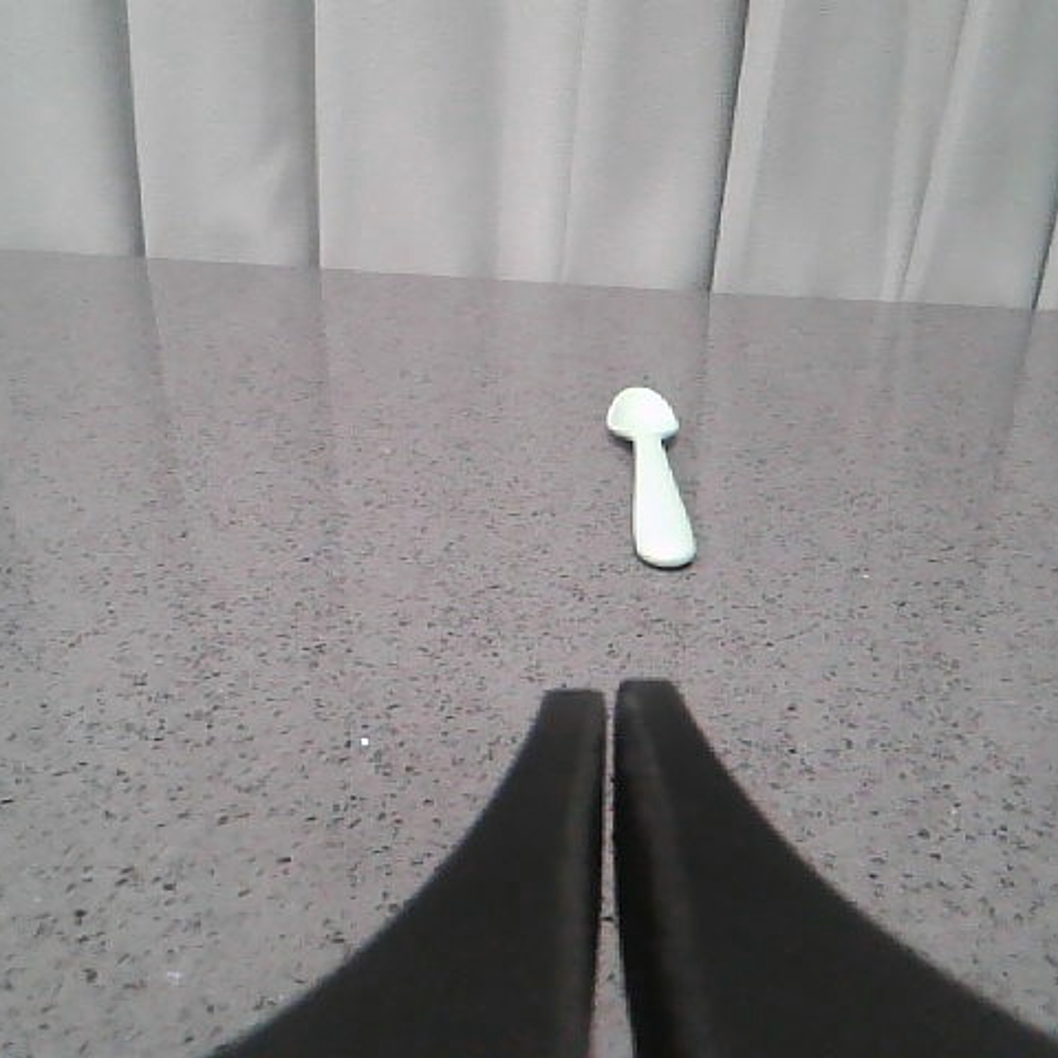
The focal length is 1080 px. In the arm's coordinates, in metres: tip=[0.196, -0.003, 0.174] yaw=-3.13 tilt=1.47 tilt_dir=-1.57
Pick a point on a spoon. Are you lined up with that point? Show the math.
Spoon: pixel (638, 417)
Spot straight below the gripper: below the image
Error right in the image ≈ 0.035 m
Error up in the image ≈ 0.365 m
Image right, in the arm's axes = (cos(yaw), sin(yaw)) = (cos(-3.13), sin(-3.13)) = (-1.000, -0.012)
Image up, in the arm's axes = (-sin(yaw), cos(yaw)) = (0.012, -1.000)
Move = error right × image right + error up × image up = 0.035 × (-1.000, -0.012) + 0.365 × (0.012, -1.000) = (-0.031, -0.365) m
Goal = tip + move = (0.196, -0.003) + (-0.031, -0.365) = (0.165, -0.368) m
Length of the move = √((-0.031)² + (-0.365)²) = 0.366 m
Lined up (within 0.02 m)? 0.366 ≥ 0.02, so no
